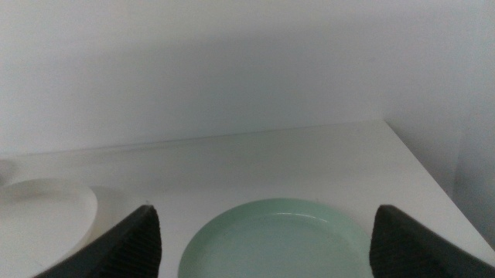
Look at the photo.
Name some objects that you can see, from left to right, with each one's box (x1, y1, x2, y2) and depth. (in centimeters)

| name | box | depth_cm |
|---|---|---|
| white plate | [0, 179, 97, 277] | 46.1 |
| light green plate | [179, 198, 373, 278] | 37.8 |

